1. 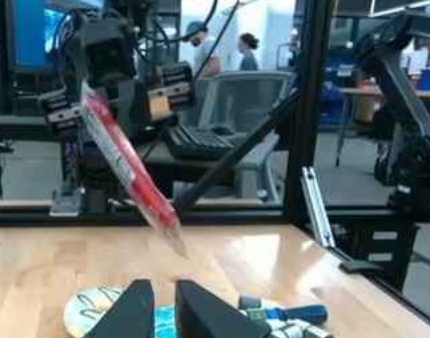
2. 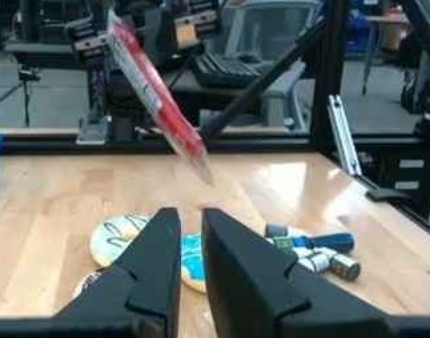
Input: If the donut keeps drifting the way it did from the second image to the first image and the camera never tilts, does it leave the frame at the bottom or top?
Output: bottom
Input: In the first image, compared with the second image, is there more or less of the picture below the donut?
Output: less
